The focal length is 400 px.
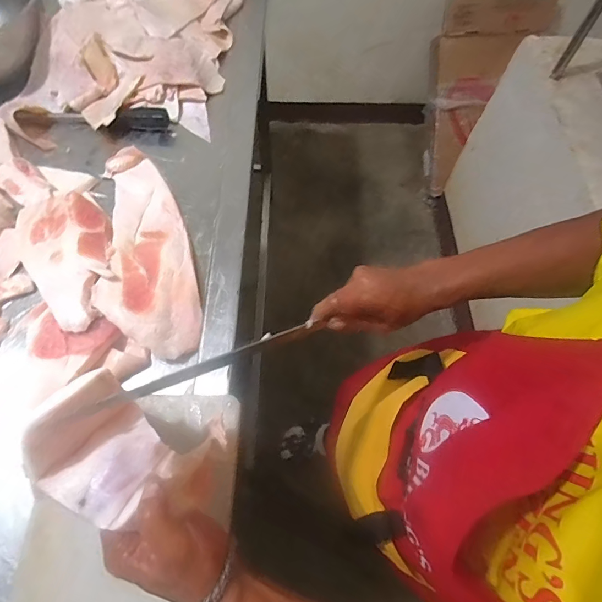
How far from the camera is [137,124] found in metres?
0.73

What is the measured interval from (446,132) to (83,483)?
164.6 cm

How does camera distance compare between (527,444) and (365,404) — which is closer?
(527,444)

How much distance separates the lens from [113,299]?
1.774 ft

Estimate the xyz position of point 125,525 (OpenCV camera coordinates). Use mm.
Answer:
(-130, 166, 292)

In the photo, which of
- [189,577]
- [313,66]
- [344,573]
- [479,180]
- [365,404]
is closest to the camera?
[189,577]

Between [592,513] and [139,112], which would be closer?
[592,513]

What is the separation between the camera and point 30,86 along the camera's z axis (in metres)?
0.77

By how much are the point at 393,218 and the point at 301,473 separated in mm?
1101

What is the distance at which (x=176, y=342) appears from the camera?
1.805 ft

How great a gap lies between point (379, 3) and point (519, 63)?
688 mm

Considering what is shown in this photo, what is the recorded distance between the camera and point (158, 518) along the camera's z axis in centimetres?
28.2

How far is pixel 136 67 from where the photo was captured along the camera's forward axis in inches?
29.61

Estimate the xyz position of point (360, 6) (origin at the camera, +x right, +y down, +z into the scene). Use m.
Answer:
(0.221, -1.090, 1.464)

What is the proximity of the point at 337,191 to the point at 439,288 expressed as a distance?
1427 millimetres

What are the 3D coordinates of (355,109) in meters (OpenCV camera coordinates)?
(0.253, -0.884, 1.829)

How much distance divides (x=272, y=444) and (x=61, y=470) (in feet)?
3.17

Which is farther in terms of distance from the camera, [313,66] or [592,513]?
[313,66]

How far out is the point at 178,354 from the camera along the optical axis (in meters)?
0.55

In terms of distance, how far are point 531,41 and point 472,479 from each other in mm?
1181

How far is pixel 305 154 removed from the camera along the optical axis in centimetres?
178.9

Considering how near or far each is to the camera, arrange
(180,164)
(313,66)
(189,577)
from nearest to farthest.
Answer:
(189,577)
(180,164)
(313,66)

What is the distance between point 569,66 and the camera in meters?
0.99
